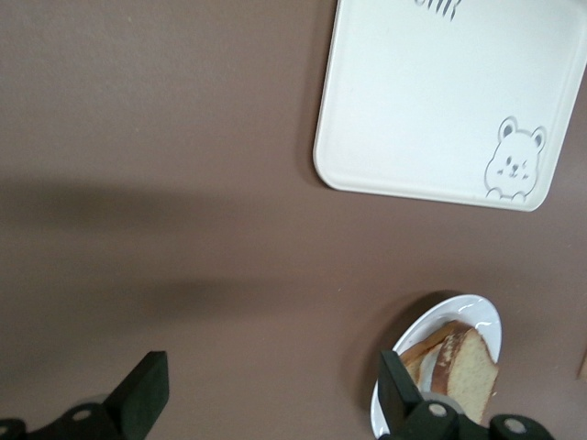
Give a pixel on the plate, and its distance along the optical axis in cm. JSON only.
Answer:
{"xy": [458, 305], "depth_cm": 43.0}

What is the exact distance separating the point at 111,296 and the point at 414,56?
1.112 feet

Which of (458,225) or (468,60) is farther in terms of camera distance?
(458,225)

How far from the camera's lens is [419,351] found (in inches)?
16.95

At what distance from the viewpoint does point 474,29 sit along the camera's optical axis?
1.194ft

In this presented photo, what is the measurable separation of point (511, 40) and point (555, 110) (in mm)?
135

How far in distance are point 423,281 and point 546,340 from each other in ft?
1.24

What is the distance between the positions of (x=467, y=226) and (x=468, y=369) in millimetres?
170

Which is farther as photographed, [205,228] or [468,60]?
[468,60]

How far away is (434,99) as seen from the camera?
36.3 centimetres

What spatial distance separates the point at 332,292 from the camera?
366 millimetres

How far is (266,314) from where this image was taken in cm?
33.4

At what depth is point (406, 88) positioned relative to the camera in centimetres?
34.3

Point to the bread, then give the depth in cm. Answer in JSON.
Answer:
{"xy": [468, 362], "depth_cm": 40.9}

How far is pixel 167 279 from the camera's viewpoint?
28.2 cm

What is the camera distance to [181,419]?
1.048 ft

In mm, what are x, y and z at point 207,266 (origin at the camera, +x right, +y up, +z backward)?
(-74, -35, -295)

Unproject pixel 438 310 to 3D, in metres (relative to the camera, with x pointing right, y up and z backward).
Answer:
(0.167, -0.101, -0.414)

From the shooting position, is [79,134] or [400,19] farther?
[400,19]
